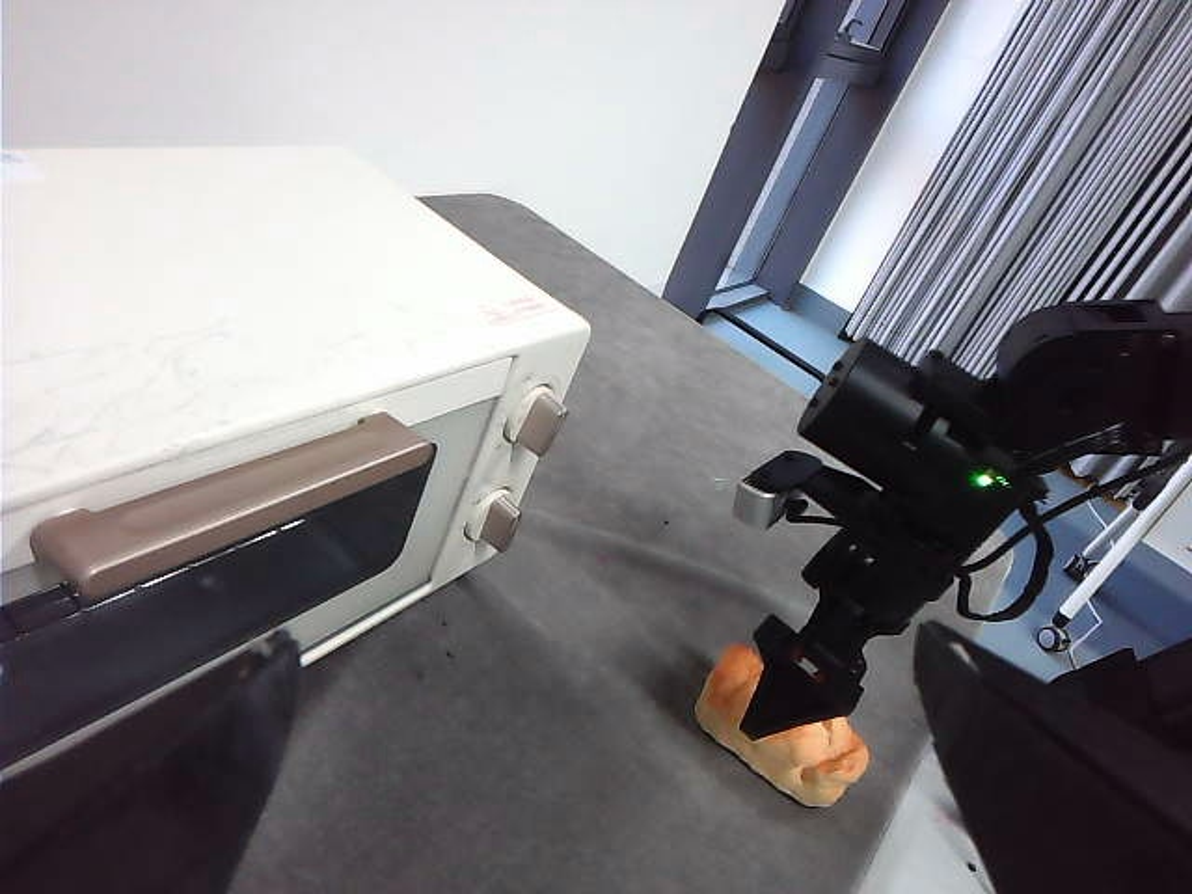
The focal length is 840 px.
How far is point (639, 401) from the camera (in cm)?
84.5
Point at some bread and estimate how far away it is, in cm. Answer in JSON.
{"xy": [812, 762], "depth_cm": 49.8}
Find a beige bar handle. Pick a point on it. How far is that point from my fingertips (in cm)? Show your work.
Where the fingertips would meet: at (617, 651), depth ≈ 12.3 cm
Beige bar handle: at (105, 550), depth ≈ 23.9 cm
Ahead = object depth - fingertip depth = 23.9 - 12.3 = 11.6 cm
Right of the fingertips ≈ -14.3 cm
Down from the fingertips ≈ -0.1 cm
Total distance = √(ahead² + right² + down²) = √(11.6² + (-14.3)² + (-0.1)²) = 18.4 cm
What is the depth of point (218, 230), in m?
0.377
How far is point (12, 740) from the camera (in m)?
0.295
